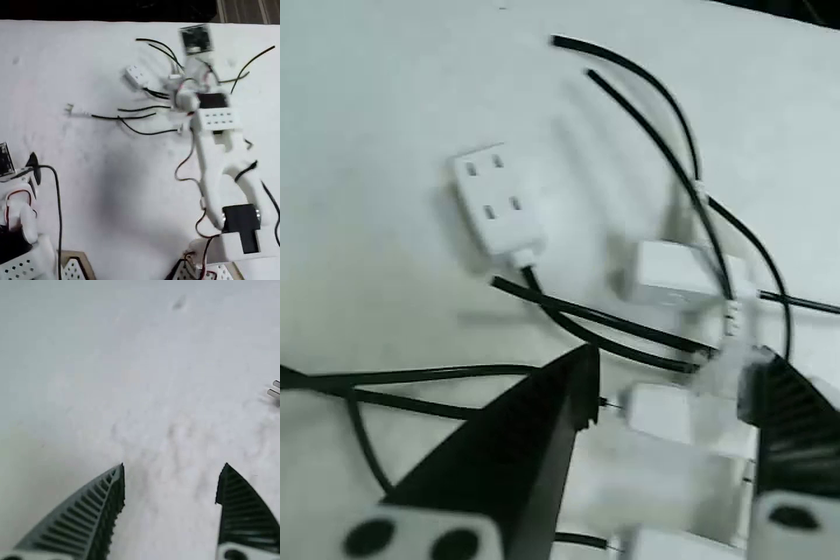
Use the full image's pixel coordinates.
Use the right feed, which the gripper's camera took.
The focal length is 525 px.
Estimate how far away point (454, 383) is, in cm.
21.8
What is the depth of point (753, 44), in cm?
27.8
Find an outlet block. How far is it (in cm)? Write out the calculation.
Location: (491, 202)
Edges: (475, 152), (523, 266)
Size in pixels = sqrt((523 - 475)^2 + (266 - 152)^2) = 124 px
True size: about 5.2 cm
Distance = focal length * true size / size in pixels = 525 * 5.2 / 124 = 22.0 cm
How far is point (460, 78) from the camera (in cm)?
25.6
